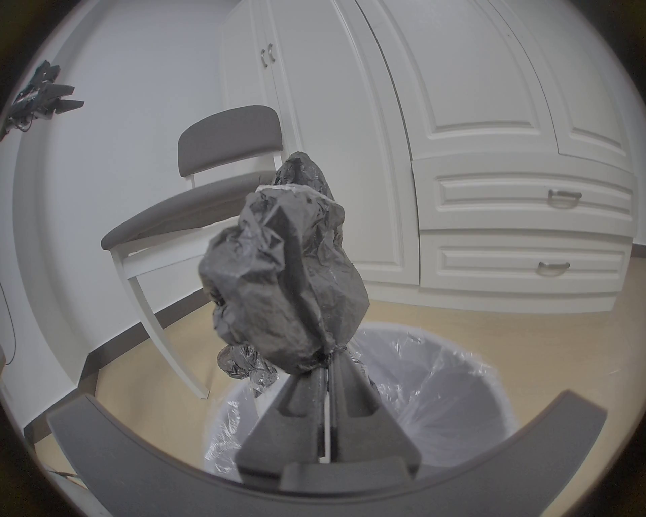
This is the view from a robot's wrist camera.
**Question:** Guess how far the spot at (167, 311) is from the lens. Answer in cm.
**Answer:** About 68.9 cm.

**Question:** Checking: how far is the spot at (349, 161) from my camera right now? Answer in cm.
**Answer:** About 47.8 cm.

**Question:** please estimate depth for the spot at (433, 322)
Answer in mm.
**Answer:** About 446 mm.

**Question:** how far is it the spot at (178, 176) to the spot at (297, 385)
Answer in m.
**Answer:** About 1.132 m.

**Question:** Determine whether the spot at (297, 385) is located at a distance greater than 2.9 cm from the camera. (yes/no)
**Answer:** Yes.

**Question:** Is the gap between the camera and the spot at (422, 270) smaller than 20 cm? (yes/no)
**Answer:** No.

